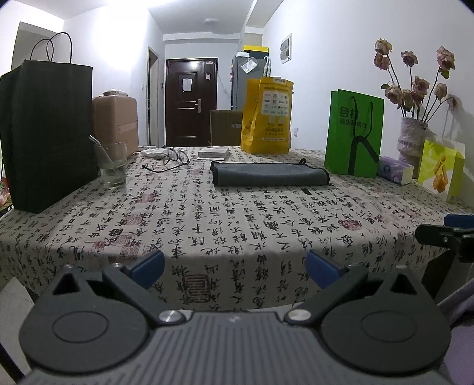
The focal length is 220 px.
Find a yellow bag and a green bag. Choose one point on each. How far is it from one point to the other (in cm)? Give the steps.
Yellow bag: pixel (267, 115), depth ≈ 78.7 cm
Green bag: pixel (354, 133), depth ≈ 59.7 cm
Difference across the image ≈ 27.4 cm
Depth difference = 78.7 - 59.7 = 19.0 cm
Total distance = √(difference across the image² + depth difference²) = √(27.4² + 19.0²) = 33.3 cm
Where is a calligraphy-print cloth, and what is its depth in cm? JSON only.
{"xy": [237, 225], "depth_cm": 34.1}
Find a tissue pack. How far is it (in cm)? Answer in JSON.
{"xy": [395, 170], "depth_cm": 58.9}
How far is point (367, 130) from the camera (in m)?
0.587
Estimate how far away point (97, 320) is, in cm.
4.8
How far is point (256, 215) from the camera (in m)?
0.374
